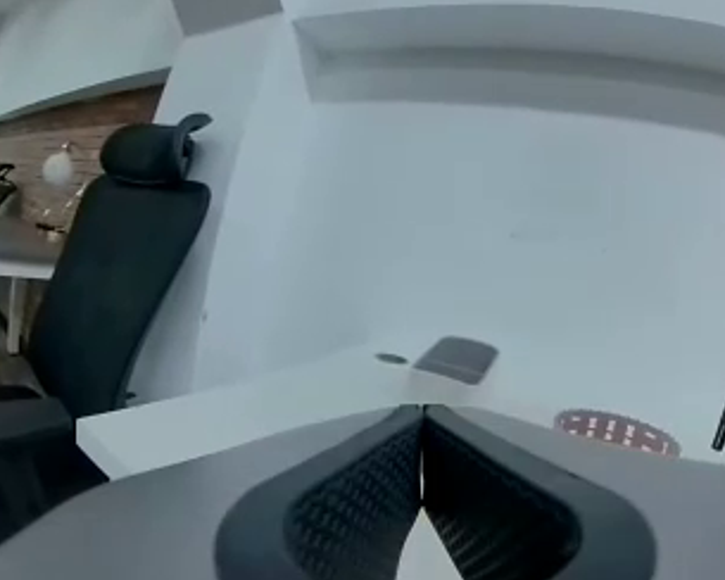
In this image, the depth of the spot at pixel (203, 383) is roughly 81.5 centimetres.
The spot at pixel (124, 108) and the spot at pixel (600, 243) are 177.4 centimetres apart.
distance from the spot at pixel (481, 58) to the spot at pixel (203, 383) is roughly 99.1 centimetres
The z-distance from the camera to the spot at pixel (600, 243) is 61.2 centimetres.
